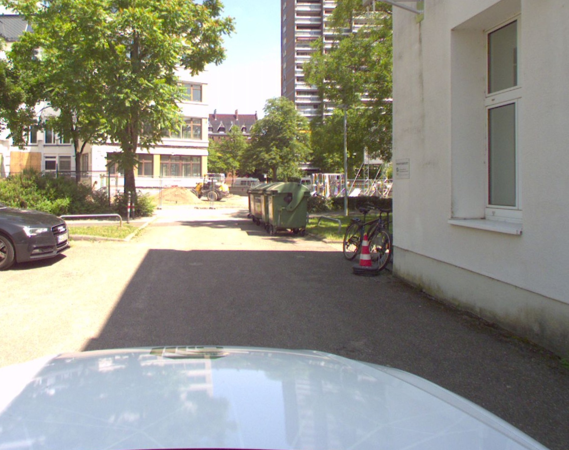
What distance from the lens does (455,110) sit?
19.4 feet

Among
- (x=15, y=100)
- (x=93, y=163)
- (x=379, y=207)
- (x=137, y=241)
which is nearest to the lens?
(x=379, y=207)

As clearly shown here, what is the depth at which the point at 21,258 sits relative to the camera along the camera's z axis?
22.1 feet

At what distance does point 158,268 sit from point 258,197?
8330 millimetres

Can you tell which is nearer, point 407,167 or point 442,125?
point 442,125

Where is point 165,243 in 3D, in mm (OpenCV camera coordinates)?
(-2806, 448, 10211)

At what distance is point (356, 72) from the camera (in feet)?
62.5

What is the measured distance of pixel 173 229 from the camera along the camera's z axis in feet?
45.2

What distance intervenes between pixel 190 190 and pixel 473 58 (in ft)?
118

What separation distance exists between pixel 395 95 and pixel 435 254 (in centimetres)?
247

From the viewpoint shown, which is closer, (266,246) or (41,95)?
(266,246)

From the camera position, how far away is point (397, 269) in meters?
7.43

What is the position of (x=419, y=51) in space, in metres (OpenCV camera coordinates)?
(1.76, -2.34, 6.48)

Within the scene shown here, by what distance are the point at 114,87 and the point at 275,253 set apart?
38.1 ft

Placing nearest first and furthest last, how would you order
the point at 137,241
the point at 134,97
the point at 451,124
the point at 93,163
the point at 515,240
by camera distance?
1. the point at 515,240
2. the point at 451,124
3. the point at 137,241
4. the point at 134,97
5. the point at 93,163

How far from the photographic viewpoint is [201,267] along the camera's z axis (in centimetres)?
760

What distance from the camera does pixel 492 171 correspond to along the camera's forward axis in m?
6.14

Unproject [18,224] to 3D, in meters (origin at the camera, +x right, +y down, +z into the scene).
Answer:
(-4.34, 0.03, 6.63)

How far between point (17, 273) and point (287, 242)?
6.28 m

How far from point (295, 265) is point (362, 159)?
42.1 metres

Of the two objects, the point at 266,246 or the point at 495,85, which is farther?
the point at 266,246

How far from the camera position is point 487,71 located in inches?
232

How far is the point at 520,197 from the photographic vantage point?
4.82m
